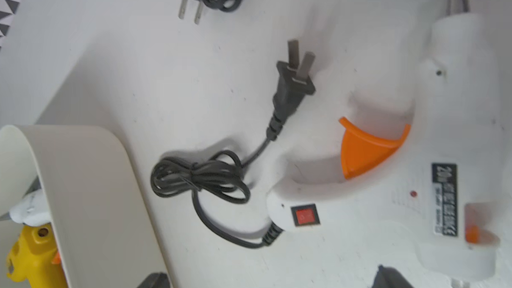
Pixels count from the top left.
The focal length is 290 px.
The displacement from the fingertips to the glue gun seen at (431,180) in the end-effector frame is 0.08 metres to the right, 0.01 metres up and 0.04 metres forward.
